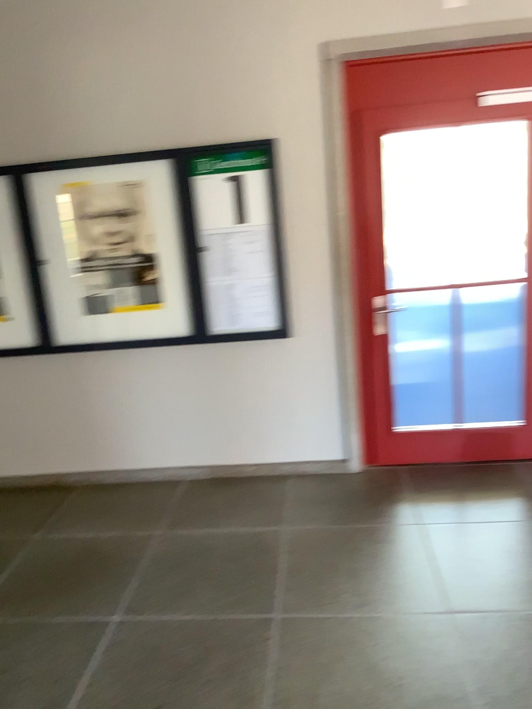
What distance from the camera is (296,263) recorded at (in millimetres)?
3467

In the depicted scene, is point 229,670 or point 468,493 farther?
point 468,493

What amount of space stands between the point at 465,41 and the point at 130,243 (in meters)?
2.16

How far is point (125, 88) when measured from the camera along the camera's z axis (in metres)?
3.34

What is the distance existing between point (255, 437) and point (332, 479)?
547 millimetres

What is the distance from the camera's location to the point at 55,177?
3490 mm

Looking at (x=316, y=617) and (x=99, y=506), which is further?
(x=99, y=506)

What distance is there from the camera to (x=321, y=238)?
3422 millimetres

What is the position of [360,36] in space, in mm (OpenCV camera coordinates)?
(504, -1642, 3125)

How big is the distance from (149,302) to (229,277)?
0.52 meters

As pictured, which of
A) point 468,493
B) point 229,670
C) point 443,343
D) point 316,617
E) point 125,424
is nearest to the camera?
point 229,670

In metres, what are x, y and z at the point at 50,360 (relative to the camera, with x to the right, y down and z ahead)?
(-1.36, 0.08, 3.76)

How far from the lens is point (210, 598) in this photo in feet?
8.30

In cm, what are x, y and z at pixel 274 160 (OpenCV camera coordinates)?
(5, -105, 334)

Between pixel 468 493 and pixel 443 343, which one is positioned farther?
pixel 443 343

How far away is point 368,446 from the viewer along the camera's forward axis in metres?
3.69

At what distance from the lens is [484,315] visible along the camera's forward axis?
343 cm

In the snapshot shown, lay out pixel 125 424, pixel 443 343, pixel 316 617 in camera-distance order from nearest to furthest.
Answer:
pixel 316 617 < pixel 443 343 < pixel 125 424

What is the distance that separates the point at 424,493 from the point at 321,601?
110cm

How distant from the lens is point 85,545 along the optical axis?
3035mm

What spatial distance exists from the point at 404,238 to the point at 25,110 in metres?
2.32

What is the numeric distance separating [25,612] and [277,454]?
1.70 meters

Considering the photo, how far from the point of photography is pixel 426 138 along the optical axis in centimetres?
329
